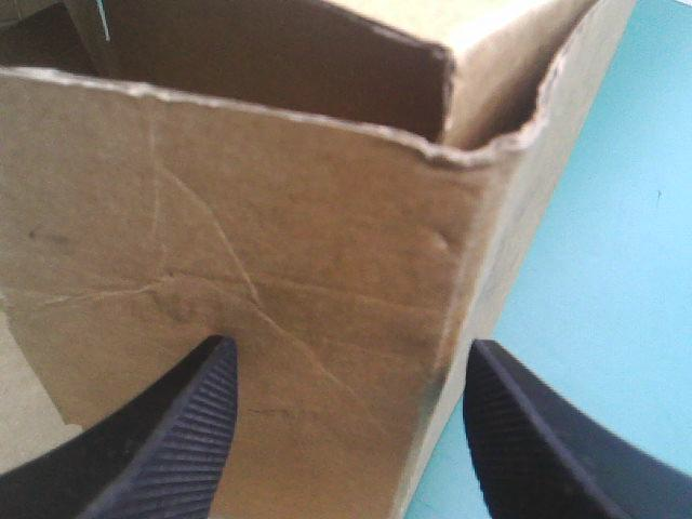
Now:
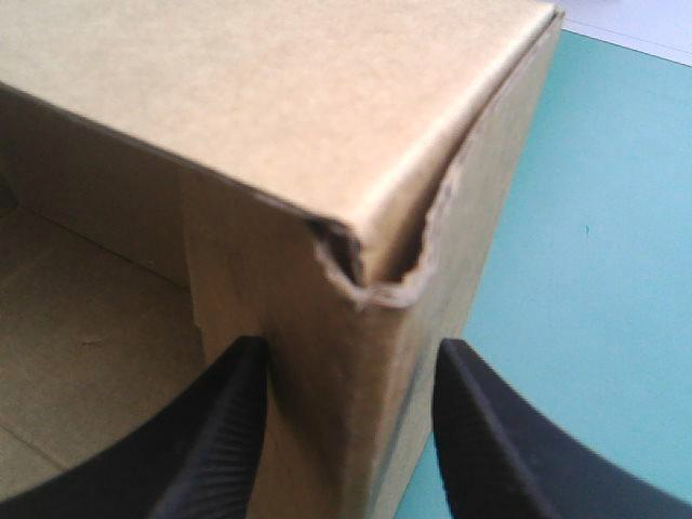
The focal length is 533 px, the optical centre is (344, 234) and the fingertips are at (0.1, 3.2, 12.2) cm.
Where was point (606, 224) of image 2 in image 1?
[680, 190]
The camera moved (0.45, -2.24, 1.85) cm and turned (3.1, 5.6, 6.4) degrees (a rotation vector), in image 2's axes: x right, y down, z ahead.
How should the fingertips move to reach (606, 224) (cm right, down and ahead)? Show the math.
Match in image 1: (680, 190)
Lens distortion: small
With the camera's turn undone = (680, 190) rotated by (-3.1, -5.6, -6.4) degrees = (605, 188)
Parallax in y = 188 - 224 = -36 px
Pixels from centre = 188 - 234 = -46 px
Depth = (focal length * move down - pixels from centre * move ahead) / parallax = (533 * (-2.24) - (-46) * 1.85) / (-36) = (-1193.92 - (-85.1)) / (-36) = -1108.82 / (-36) = 30.8 cm
Right of the camera: about 14.9 cm
Down from the camera: about -0.6 cm
Offset = (right, down, depth) - fingertips = (14.9, -0.6, 30.8) - (0.1, 3.2, 12.2) = (14.8, -3.8, 18.6) cm
Between the fingers? no
